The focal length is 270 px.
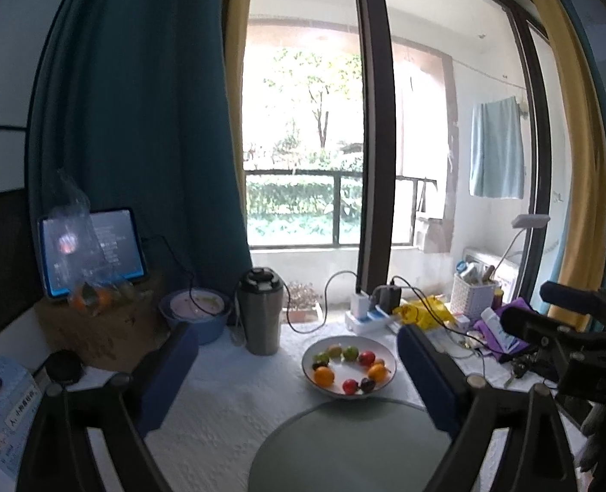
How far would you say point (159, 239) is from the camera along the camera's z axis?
564 mm

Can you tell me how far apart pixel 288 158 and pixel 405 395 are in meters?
0.909

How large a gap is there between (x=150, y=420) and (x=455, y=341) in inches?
24.90

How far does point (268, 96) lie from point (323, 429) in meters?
1.066

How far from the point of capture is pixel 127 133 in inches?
18.40

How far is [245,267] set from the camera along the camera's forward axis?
53.2 cm

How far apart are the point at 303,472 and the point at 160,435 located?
214 mm

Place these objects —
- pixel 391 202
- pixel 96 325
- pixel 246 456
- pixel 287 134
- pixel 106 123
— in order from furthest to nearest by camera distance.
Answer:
pixel 287 134
pixel 391 202
pixel 106 123
pixel 96 325
pixel 246 456

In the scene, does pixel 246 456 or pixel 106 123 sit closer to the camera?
pixel 246 456

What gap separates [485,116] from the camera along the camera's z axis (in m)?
1.322

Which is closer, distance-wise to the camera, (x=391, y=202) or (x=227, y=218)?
(x=227, y=218)

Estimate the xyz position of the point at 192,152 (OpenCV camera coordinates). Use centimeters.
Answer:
(-20.7, -17.9, 44.7)

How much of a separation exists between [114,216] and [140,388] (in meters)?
0.566

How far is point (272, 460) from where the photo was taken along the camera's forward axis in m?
0.265

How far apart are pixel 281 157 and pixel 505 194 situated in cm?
144.5

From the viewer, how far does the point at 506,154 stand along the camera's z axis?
1.272m

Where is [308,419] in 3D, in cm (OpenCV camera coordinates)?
(1.1, 26.7, 34.6)

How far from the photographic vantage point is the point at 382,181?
65.7 cm

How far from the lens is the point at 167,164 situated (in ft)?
1.690

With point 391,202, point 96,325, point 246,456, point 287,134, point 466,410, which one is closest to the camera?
point 466,410

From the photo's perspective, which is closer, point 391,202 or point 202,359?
point 202,359

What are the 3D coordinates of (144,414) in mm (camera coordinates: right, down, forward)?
(-54, 57, 64)

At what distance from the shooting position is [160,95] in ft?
1.472
